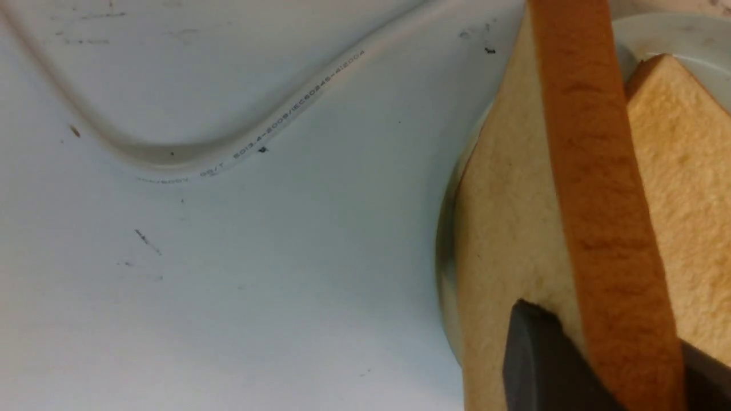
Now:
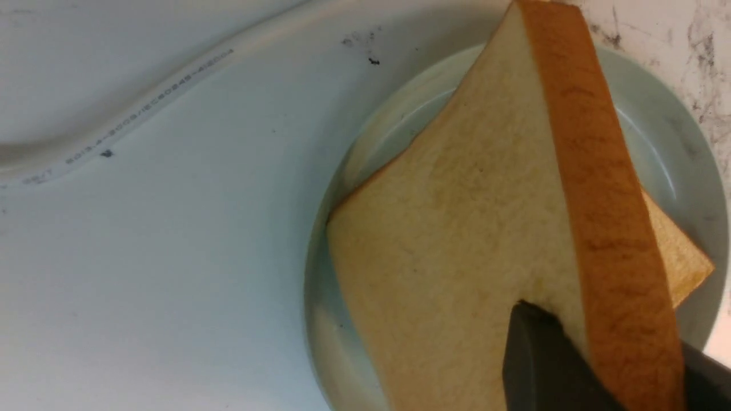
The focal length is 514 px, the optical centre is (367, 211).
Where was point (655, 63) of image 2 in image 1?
out of view
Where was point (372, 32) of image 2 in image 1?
[488, 23]
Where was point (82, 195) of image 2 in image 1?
[246, 184]
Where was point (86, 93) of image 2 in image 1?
[247, 98]
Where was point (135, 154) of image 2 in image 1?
[286, 147]
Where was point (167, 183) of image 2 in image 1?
[312, 171]
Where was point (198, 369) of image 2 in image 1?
[342, 333]
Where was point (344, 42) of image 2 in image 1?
[461, 35]
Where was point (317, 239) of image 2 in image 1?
[443, 216]
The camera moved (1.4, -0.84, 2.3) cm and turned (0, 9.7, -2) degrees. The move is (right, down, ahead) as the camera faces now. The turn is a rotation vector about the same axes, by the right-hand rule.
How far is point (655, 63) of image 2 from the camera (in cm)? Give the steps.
In image 1: out of view, so can't triangulate
Depth by eye ~ 23.0 cm
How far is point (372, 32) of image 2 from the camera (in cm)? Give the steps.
In image 1: (488, 23)
Lens distortion: small
Corrected for the turn = (488, 23) rotated by (0, -9.7, 2) degrees = (405, 31)
Shift in x = 405 - 372 = 33 px
Pixels from centre = 405 - 367 = 38 px
Depth = (focal length * move right - pixels from centre * move ahead) / shift = (514 * 1.4 - 38 * 2.3) / 33 = (719.6 - 87.4) / 33 = 632.2 / 33 = 19.2 cm
